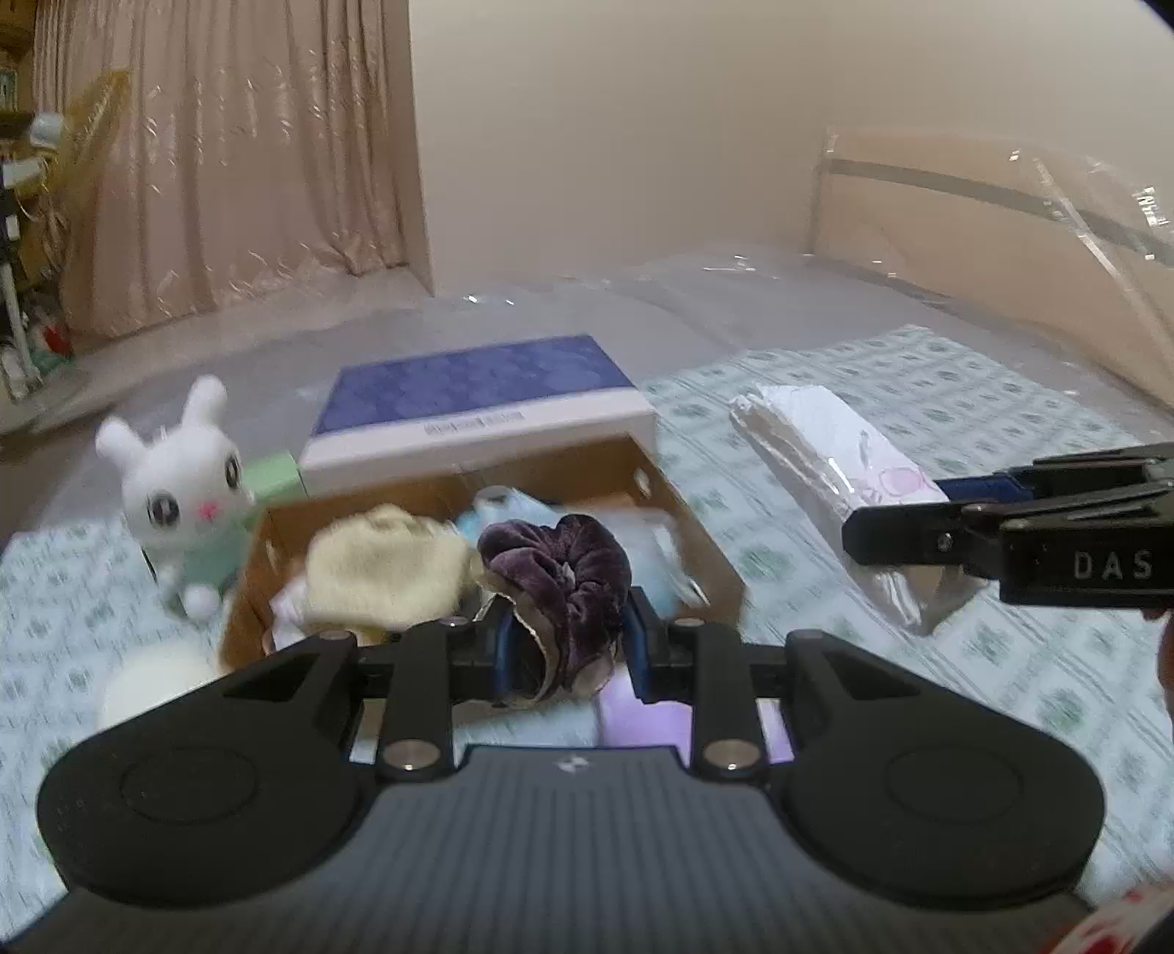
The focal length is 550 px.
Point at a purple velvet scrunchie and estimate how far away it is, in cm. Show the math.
Pixel: (572, 568)
Opposite edges: (535, 525), (610, 653)
Apparent size = √((610 - 535)² + (653 - 525)²) = 148 px
Physical size ≈ 4.0 cm
Distance = focal length × physical size / apparent size = 550 × 4.0 / 148 = 14.9 cm
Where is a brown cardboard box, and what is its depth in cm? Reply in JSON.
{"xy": [613, 472], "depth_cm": 50.2}
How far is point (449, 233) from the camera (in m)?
1.20
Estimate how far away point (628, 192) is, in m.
1.31
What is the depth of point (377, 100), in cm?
146.7
